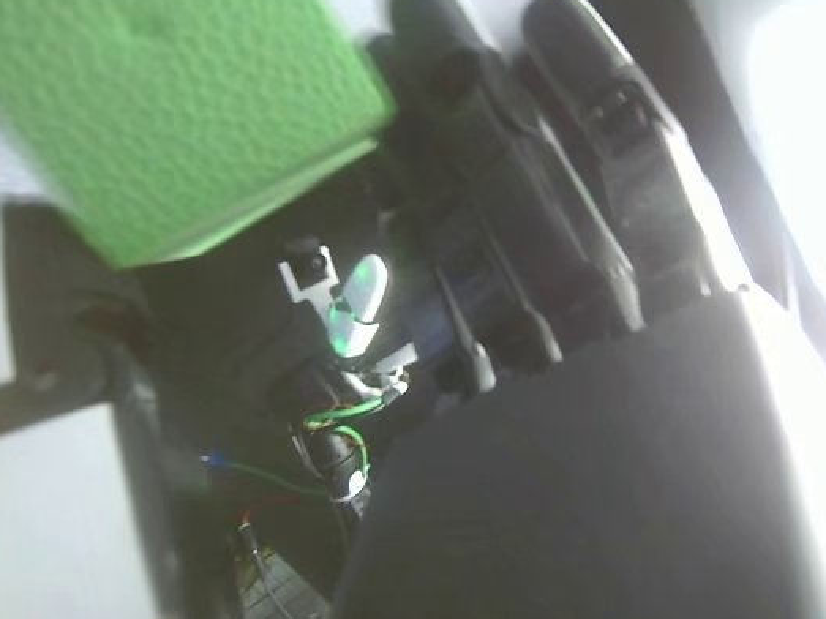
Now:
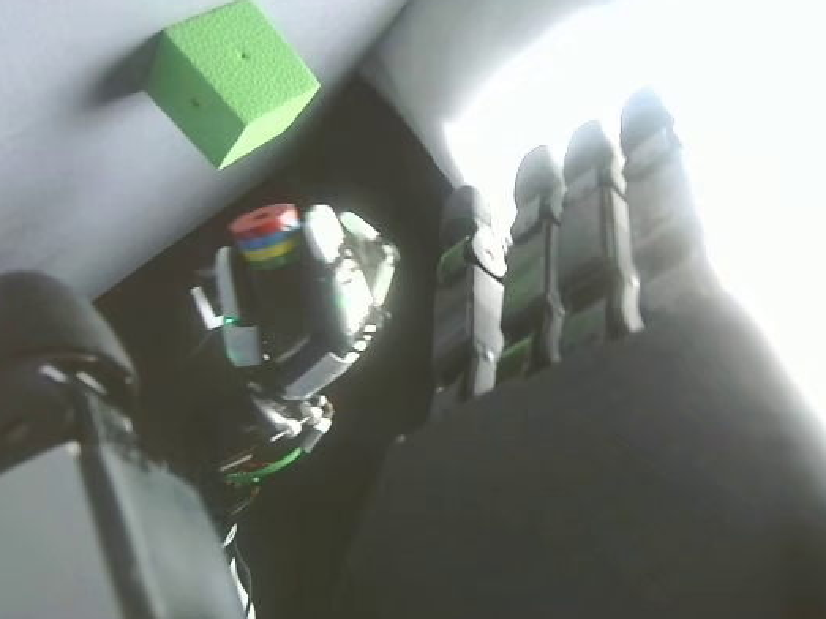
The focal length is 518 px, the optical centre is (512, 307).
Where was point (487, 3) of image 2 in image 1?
out of view
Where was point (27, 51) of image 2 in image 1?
out of view
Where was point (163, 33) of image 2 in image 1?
out of view
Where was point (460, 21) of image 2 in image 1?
out of view
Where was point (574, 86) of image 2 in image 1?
out of view
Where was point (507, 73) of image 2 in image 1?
out of view
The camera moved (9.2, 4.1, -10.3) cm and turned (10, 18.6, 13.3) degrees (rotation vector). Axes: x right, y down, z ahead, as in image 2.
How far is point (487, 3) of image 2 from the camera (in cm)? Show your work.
Match in image 1: out of view, so can't triangulate
Estimated depth ≈ 52.0 cm
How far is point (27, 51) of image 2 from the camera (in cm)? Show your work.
Match in image 1: out of view, so can't triangulate
Estimated depth ≈ 20.8 cm
